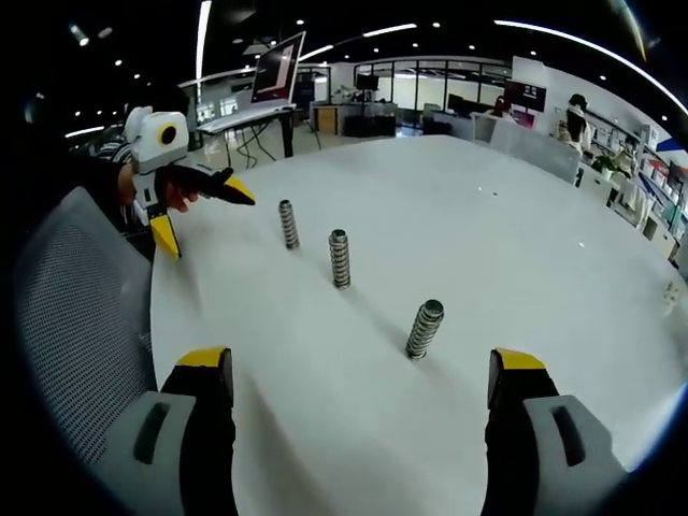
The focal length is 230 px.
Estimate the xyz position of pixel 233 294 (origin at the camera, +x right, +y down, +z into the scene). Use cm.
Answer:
(-11.9, 3.9, 20.5)

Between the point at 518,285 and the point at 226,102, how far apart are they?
18.450 feet

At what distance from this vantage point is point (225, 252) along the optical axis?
26.0 centimetres

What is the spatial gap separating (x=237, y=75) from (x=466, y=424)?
5969mm

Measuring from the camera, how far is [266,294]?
20.6 cm

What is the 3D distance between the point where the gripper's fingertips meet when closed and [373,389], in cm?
3.2

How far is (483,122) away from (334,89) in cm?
430.2

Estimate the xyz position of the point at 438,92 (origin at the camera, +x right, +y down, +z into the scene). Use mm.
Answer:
(1899, -3578, 3816)

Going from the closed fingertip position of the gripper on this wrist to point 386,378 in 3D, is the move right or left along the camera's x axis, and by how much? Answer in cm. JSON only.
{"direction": "right", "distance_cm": 2.0}

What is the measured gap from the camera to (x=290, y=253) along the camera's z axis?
0.835ft

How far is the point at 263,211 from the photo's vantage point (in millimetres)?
341

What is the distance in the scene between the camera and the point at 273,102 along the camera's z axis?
1.829ft

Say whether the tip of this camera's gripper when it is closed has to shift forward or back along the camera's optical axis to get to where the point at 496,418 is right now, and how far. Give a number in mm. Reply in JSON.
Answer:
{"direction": "back", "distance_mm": 76}

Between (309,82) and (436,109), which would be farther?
(309,82)

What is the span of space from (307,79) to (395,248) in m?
5.839

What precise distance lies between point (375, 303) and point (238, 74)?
19.209ft

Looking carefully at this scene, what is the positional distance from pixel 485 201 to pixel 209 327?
0.453 metres

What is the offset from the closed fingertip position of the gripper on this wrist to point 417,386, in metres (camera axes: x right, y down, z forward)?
(0.041, 0.029, 0.008)

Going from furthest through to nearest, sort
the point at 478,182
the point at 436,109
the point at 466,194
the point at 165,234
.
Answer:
the point at 436,109, the point at 478,182, the point at 466,194, the point at 165,234

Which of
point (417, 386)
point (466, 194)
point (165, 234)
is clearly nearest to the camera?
point (417, 386)

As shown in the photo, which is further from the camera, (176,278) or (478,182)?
(478,182)

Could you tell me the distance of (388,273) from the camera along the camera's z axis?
224 millimetres

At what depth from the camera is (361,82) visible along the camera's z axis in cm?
355.0

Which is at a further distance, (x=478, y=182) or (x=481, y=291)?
(x=478, y=182)

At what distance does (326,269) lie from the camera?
23.1cm

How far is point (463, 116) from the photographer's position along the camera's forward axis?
3504 millimetres

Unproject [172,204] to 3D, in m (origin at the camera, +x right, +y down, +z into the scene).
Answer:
(-0.248, -0.070, 0.237)
